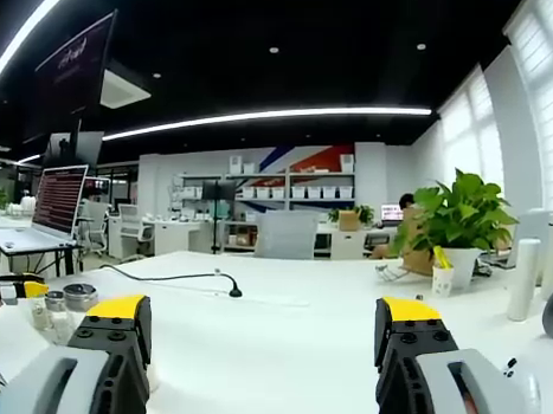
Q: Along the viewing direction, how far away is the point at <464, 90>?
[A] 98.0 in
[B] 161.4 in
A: [A]
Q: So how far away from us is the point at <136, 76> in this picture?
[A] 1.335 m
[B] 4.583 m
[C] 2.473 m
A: [C]
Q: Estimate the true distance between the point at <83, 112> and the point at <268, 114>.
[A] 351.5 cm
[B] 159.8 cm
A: [A]
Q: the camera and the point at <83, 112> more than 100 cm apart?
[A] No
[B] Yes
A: [A]
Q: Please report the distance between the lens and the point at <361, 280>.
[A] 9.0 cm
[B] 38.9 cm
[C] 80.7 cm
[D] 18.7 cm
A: [C]
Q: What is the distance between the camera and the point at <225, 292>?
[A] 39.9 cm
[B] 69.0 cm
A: [B]
